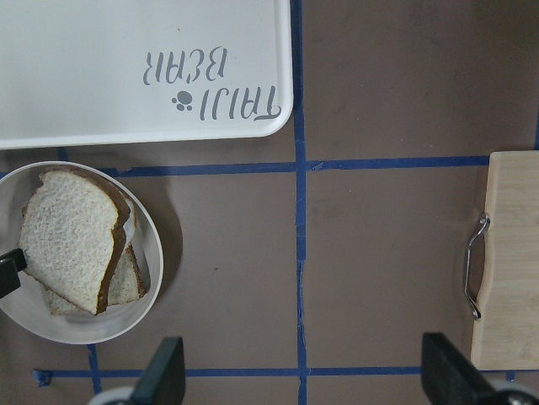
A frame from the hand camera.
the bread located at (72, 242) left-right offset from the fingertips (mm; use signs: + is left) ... 209
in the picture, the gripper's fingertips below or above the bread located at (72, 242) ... below
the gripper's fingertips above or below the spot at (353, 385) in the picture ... above
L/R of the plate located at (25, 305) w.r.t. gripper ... left
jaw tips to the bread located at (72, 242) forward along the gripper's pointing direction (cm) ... 22.1
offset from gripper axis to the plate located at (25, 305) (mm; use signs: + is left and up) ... [280, -79]
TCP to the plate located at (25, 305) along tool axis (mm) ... 251
